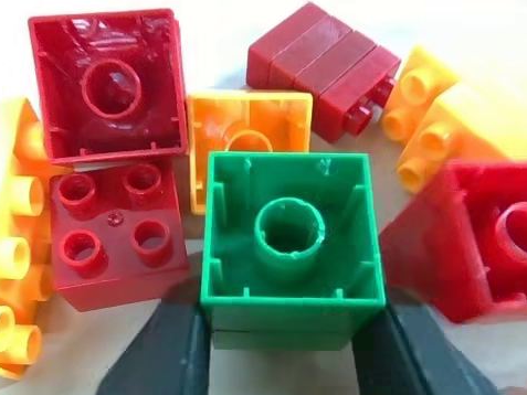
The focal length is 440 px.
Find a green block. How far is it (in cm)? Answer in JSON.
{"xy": [292, 276], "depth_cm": 8.5}
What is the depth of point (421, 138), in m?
0.113
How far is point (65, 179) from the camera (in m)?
0.101
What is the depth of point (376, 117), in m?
0.136
